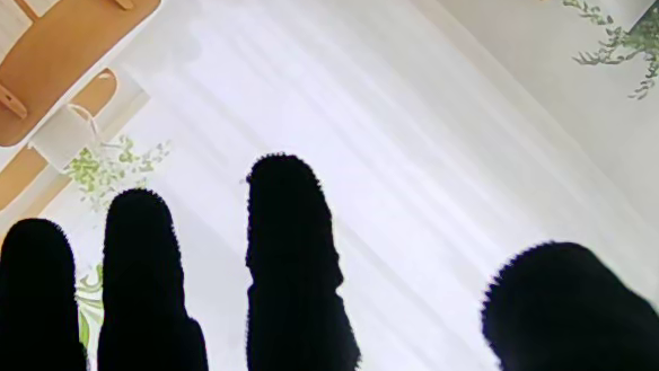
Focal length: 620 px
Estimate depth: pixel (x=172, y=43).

Looks like 46.1 centimetres.

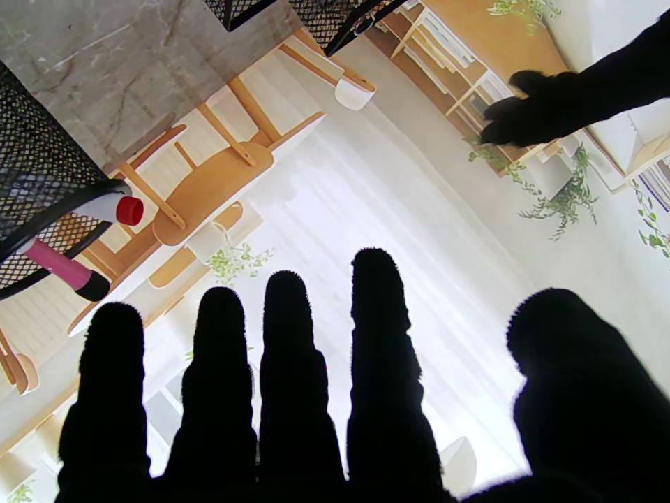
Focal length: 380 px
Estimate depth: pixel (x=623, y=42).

Looks like 67.2 centimetres.

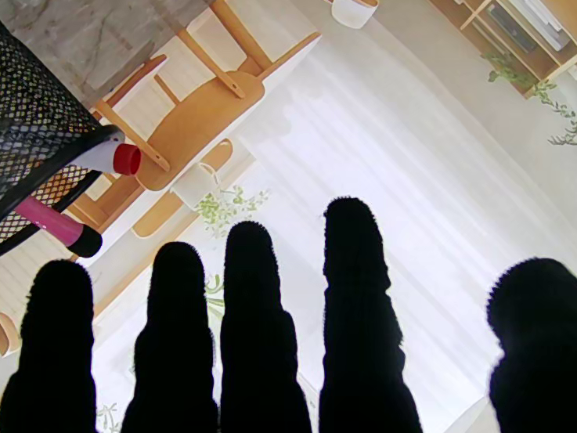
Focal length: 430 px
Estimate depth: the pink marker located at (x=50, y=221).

Looks like 21.6 centimetres.

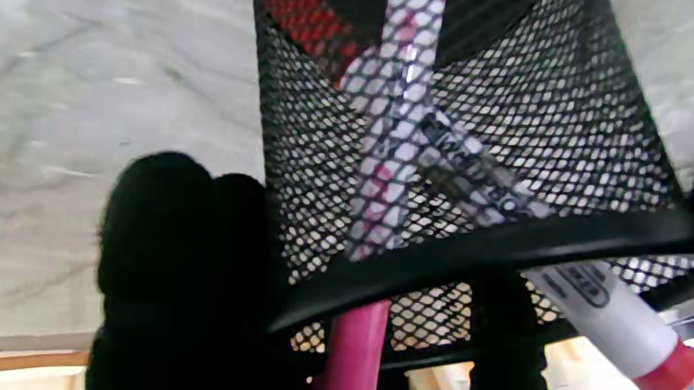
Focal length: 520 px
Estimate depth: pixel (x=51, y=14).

Looks like 14.2 centimetres.

